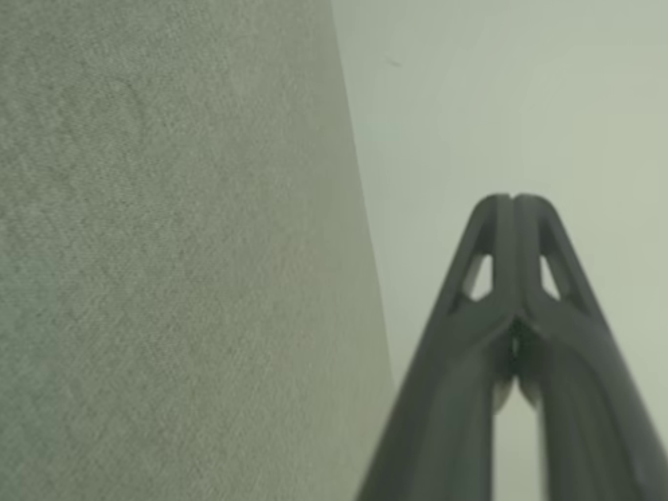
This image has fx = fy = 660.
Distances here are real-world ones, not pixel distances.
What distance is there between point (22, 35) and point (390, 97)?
41.7cm
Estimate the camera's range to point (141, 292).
23.1cm
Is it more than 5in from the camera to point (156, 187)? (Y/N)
Y
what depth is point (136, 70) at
21.8cm
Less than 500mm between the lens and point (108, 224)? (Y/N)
Y
